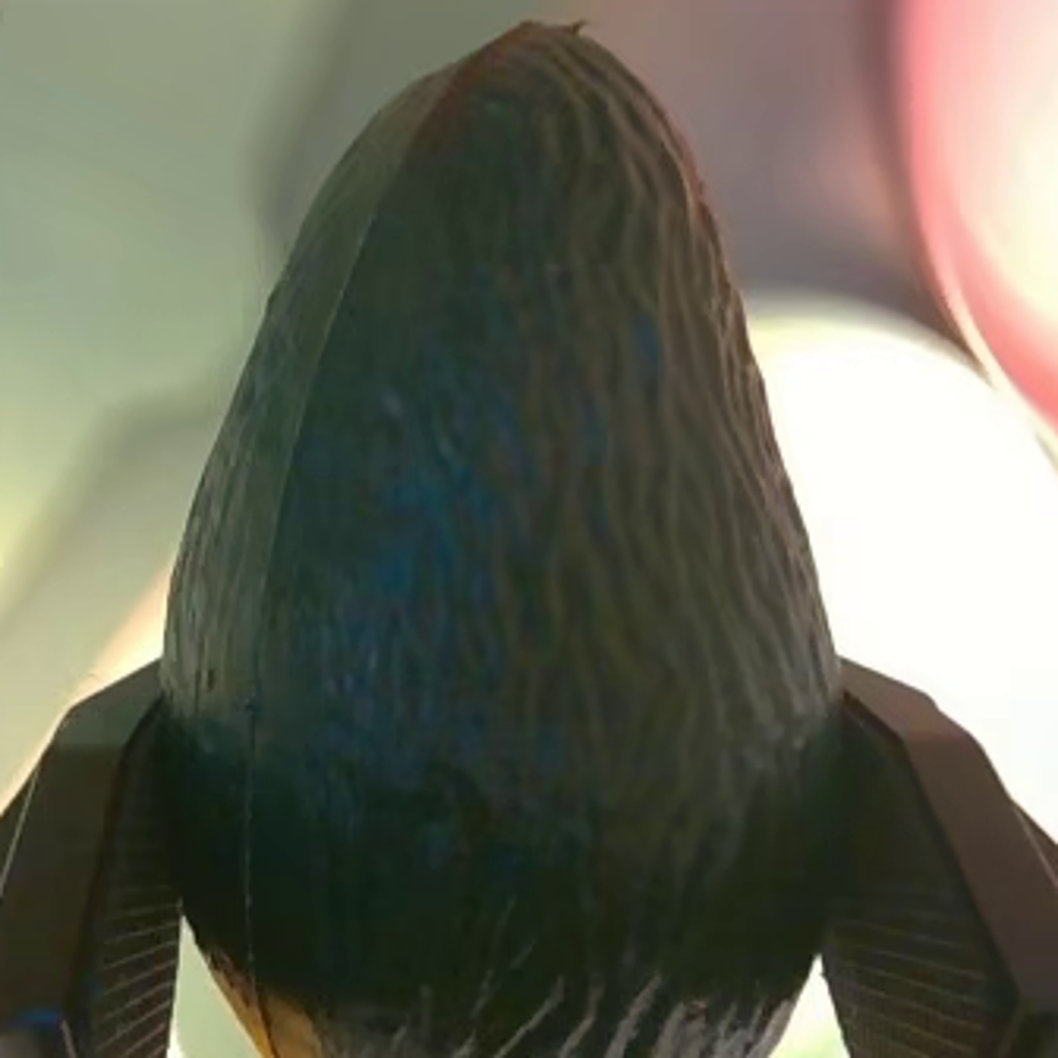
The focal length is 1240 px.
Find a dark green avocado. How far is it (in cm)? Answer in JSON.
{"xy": [502, 672], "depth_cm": 9.0}
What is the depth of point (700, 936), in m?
0.095
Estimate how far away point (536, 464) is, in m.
0.090
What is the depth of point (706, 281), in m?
0.098
